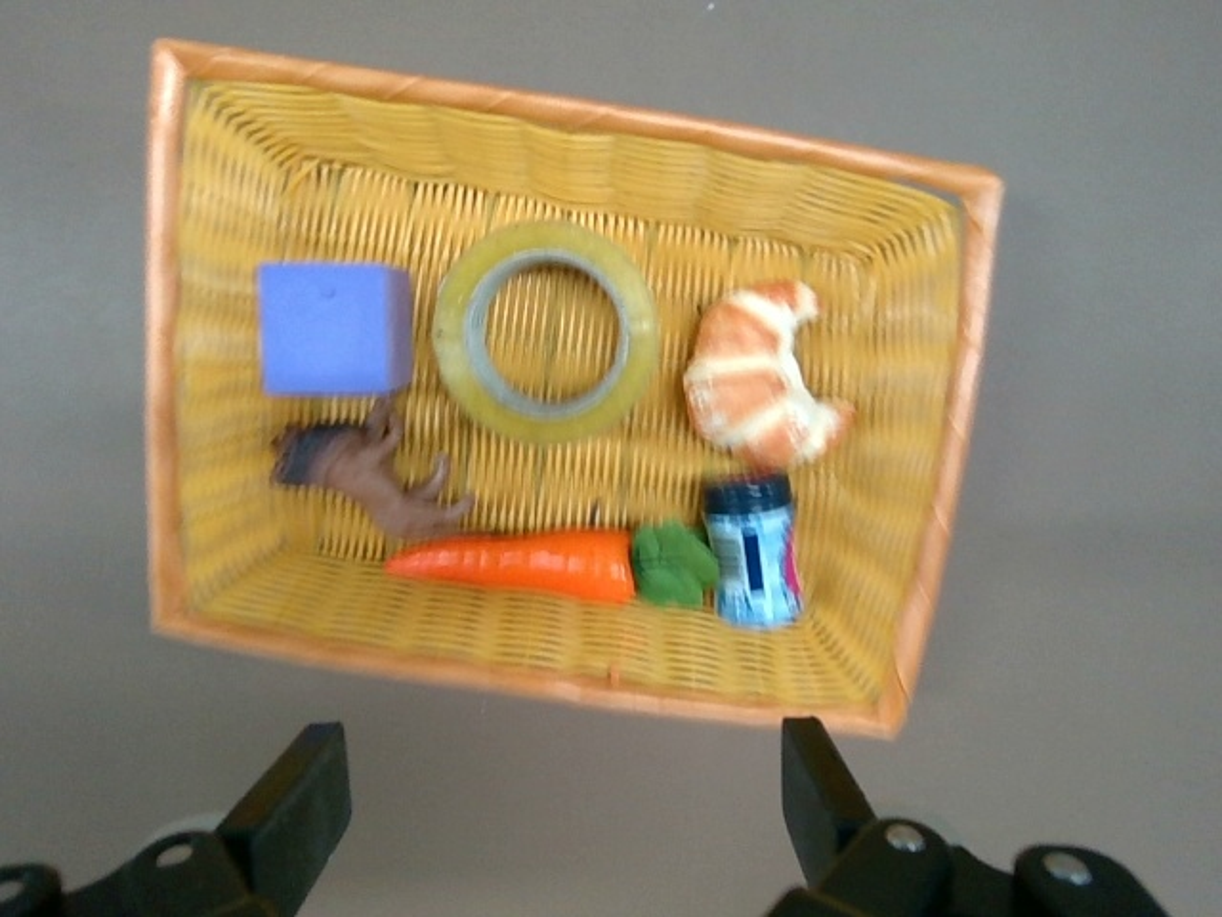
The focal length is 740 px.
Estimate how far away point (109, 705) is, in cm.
44.9
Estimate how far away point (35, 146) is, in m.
0.397
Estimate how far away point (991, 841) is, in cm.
47.1
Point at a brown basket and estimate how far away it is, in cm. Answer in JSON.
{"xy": [281, 157], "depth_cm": 38.5}
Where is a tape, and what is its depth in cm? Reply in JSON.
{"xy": [524, 247], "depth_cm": 36.4}
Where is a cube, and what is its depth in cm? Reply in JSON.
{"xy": [333, 319], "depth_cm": 35.2}
